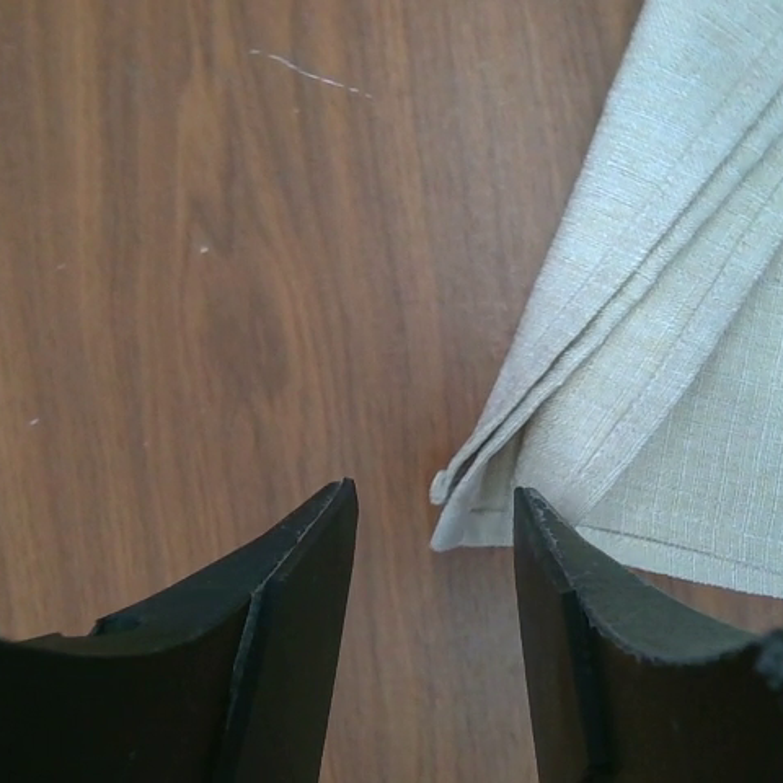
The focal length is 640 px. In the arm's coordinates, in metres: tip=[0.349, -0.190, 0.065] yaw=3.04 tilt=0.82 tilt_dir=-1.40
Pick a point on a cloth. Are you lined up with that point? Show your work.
Cloth: pixel (739, 384)
Where the gripper would land if lowered vertically: (462, 481)
Gap right in the image ≈ 0.074 m
Gap up in the image ≈ 0.027 m
Image right, in the arm's axes = (cos(yaw), sin(yaw)) = (cos(3.04), sin(3.04)) = (-0.995, 0.101)
Image up, in the arm's axes = (-sin(yaw), cos(yaw)) = (-0.101, -0.995)
Move = gap right × image right + gap up × image up = 0.074 × (-0.995, 0.101) + 0.027 × (-0.101, -0.995) = (-0.076, -0.019) m
New position = tip + move = (0.349, -0.190) + (-0.076, -0.019) = (0.273, -0.209) m
Distance to move = √((-0.076)² + (-0.019)²) = 0.078 m
Lined up (within 0.02 m)? 0.078 ≥ 0.02, so no
